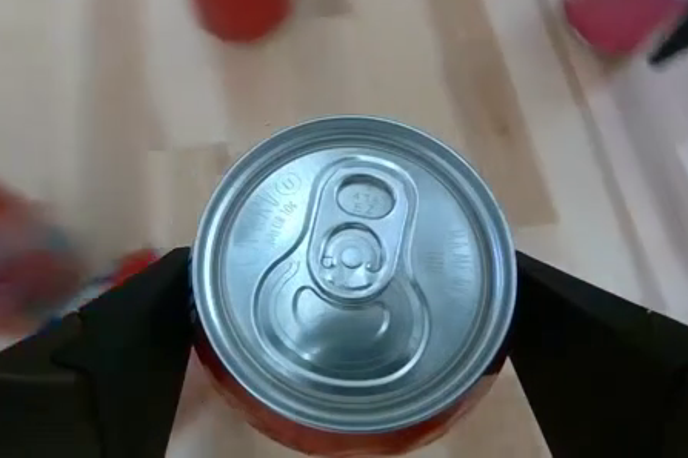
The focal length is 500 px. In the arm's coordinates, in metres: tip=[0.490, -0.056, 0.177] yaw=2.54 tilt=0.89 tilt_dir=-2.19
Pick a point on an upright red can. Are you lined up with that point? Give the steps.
Upright red can: at (353, 274)
Where the gripper would land if lowered vertically: (345, 272)
Offset right in the picture ≈ -0.002 m
Offset up in the picture ≈ -0.008 m
Picture right, in the arm's axes = (cos(yaw), sin(yaw)) = (cos(2.54), sin(2.54)) = (-0.824, 0.566)
Picture up, in the arm's axes = (-sin(yaw), cos(yaw)) = (-0.566, -0.824)
Move = offset right × picture right + offset up × picture up = -0.002 × (-0.824, 0.566) + (-0.008) × (-0.566, -0.824) = (0.006, 0.005) m
Goal = tip + move = (0.490, -0.056) + (0.006, 0.005) = (0.496, -0.051) m
Distance to move = √(0.006² + 0.005²) = 0.008 m
Lined up (within 0.02 m)? 0.008 < 0.02, so yes
